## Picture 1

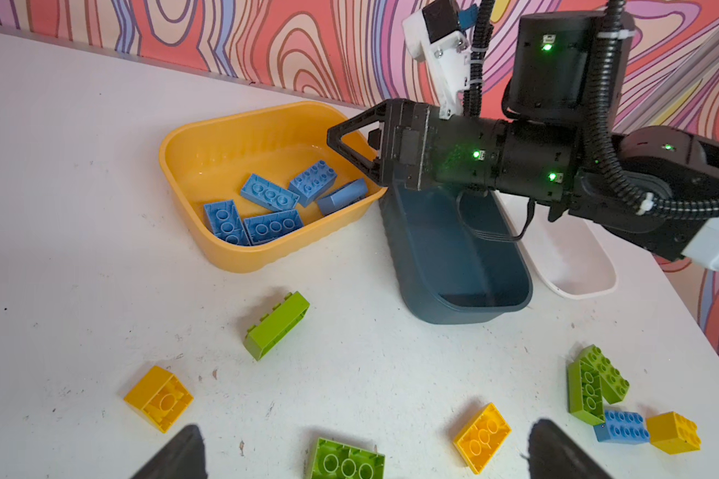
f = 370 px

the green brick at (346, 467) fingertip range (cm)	27
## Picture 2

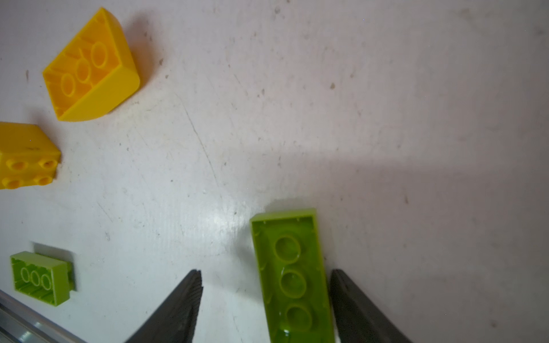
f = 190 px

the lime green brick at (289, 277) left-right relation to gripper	right
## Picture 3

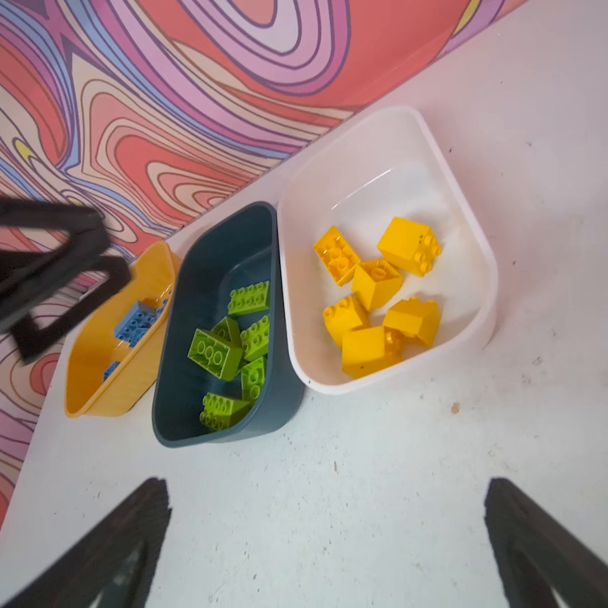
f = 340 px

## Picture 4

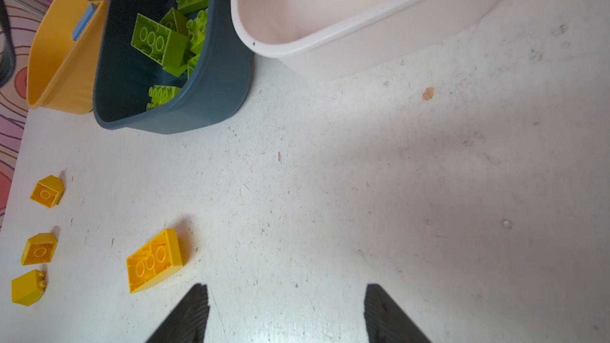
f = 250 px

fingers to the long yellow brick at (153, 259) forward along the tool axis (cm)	10
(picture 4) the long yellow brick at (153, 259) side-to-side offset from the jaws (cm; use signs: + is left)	11
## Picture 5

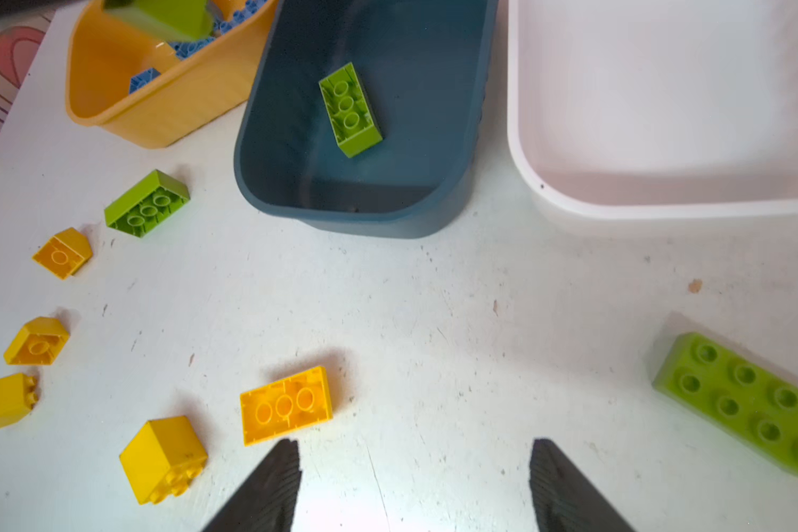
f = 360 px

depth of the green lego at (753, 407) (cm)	16
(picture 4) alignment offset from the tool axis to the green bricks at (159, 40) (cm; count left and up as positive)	12, 7
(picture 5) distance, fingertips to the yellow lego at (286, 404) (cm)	17
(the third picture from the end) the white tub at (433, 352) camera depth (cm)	21
